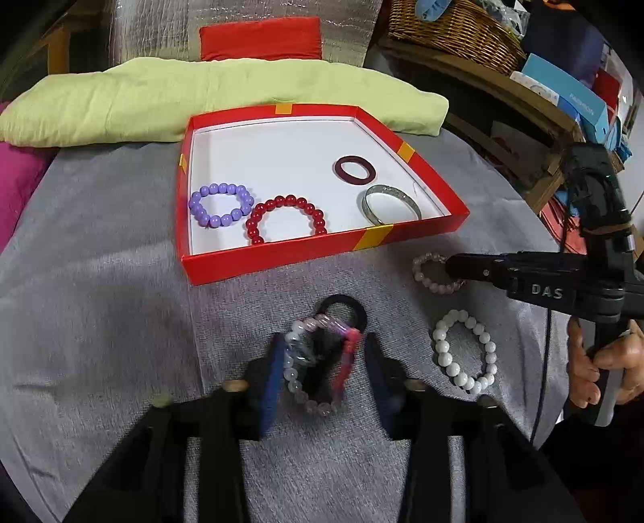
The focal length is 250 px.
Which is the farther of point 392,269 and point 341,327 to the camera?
point 392,269

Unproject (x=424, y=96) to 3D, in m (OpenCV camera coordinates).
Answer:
(0.214, -0.374, 0.379)

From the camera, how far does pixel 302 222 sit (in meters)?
0.196

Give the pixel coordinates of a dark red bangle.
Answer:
[355,169]

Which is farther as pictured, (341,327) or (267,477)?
(341,327)

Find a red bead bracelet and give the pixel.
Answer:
(287, 219)

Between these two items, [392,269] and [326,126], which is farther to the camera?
[326,126]

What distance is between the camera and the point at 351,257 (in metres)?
0.189

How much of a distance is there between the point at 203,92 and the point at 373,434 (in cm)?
41.4

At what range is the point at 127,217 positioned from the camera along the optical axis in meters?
0.178

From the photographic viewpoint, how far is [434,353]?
151 millimetres

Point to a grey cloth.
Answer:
(101, 322)

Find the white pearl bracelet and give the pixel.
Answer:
(463, 350)

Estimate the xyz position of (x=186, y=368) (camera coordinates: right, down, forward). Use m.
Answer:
(-0.079, 0.054, 0.122)

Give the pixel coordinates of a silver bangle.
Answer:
[389, 204]

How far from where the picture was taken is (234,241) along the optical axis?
176 mm

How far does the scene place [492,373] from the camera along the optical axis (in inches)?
5.66

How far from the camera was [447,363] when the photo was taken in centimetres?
14.0

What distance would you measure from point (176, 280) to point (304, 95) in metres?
0.350

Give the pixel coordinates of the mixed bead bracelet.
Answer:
(318, 362)

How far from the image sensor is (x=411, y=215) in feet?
0.762

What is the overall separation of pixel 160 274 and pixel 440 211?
0.927 feet

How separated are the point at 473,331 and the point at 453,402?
0.123m
